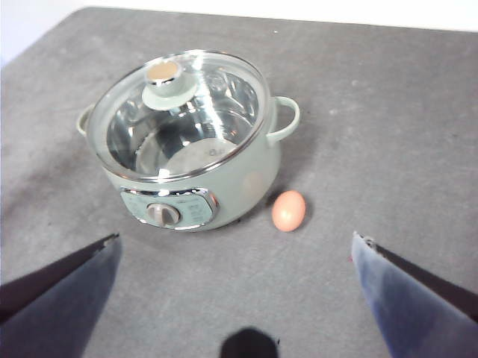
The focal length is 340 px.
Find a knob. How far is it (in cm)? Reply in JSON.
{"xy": [166, 215], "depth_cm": 39.6}
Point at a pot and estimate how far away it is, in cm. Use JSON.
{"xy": [183, 136], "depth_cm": 54.3}
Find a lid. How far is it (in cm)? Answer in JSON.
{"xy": [183, 113], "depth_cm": 52.1}
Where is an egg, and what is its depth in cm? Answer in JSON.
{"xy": [289, 205], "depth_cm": 43.7}
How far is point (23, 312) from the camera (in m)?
0.08
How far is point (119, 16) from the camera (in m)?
0.93
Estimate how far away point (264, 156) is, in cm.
41.9
